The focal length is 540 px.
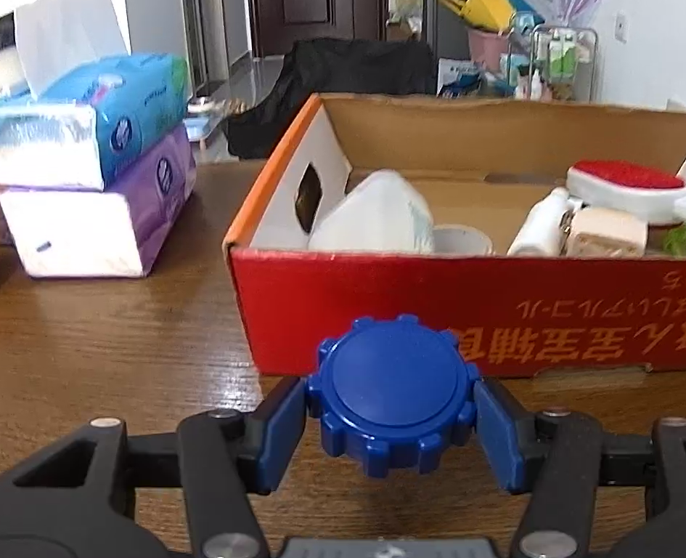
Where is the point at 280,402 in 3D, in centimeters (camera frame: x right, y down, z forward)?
(-1.5, 2.9, 12.6)

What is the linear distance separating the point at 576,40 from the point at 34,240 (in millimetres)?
1839

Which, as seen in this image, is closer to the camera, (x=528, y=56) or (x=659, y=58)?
(x=659, y=58)

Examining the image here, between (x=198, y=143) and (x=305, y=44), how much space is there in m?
1.255

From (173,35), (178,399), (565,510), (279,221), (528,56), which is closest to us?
(565,510)

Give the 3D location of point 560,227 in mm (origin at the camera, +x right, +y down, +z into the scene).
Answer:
(125, -29, 294)

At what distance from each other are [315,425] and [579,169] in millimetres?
265

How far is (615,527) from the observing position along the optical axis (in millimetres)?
171

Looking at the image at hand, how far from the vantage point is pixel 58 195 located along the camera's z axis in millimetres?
300

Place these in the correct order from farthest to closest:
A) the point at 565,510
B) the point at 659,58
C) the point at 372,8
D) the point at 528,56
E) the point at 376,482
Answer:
the point at 372,8 > the point at 528,56 > the point at 659,58 > the point at 376,482 > the point at 565,510

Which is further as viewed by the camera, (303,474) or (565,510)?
(303,474)

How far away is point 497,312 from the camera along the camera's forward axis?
21.7cm

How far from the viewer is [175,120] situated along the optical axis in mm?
379

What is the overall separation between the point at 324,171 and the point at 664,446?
0.314m

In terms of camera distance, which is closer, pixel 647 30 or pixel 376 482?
pixel 376 482

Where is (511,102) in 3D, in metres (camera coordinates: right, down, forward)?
(0.127, -0.134, 0.384)

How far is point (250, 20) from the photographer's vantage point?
14.000ft

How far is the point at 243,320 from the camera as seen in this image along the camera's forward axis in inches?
9.31

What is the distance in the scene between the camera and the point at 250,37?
4355mm

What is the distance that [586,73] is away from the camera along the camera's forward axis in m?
1.700

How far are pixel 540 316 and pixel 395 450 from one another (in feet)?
0.354

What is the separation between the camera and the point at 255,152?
1452 millimetres

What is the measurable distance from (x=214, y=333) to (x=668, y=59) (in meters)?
1.451
